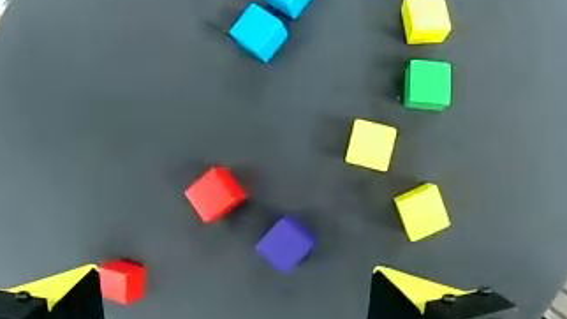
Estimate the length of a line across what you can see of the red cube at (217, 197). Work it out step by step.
Actual span ≈ 3.4 cm
Edges: (203, 175), (228, 213)
Apparent span = √((228 - 203)² + (213 - 175)²) = 45 px
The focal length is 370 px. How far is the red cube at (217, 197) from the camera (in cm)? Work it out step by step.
Depth = focal length × actual span / apparent span = 370 × 3.4 / 45 = 28.0 cm
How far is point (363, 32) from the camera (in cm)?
27.3
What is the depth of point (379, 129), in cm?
23.6
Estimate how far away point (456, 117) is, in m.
0.245
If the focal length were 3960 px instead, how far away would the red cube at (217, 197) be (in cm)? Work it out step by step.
Depth = focal length × actual span / apparent span = 3960 × 3.4 / 45 = 299.2 cm
